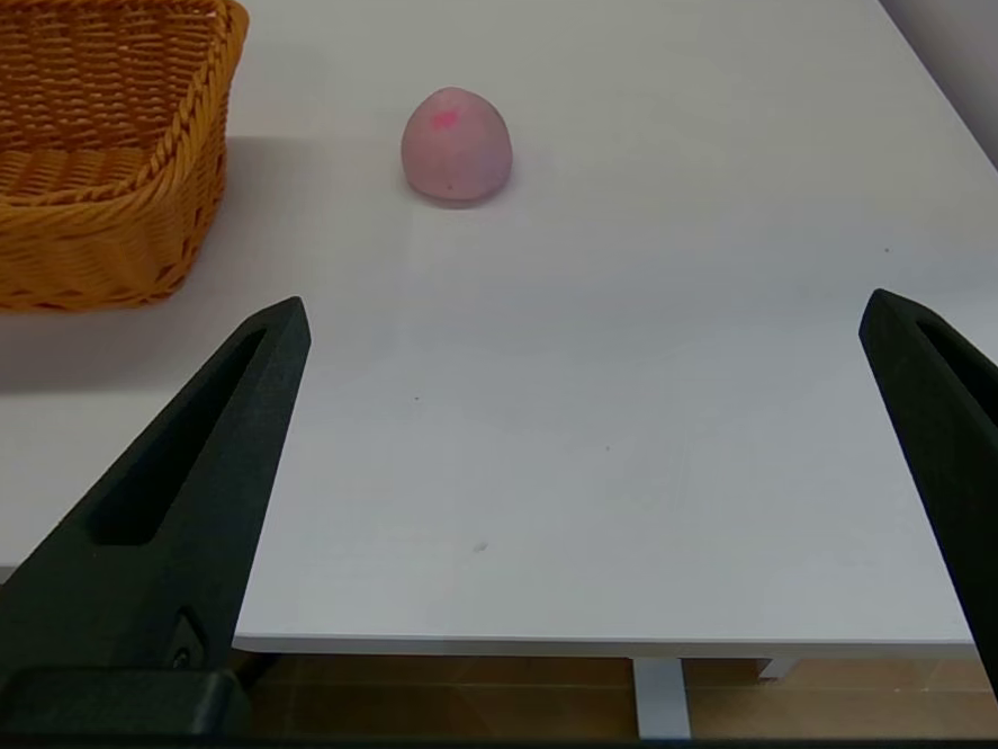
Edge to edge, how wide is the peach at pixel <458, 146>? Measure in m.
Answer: 0.060
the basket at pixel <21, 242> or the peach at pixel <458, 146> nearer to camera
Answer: basket
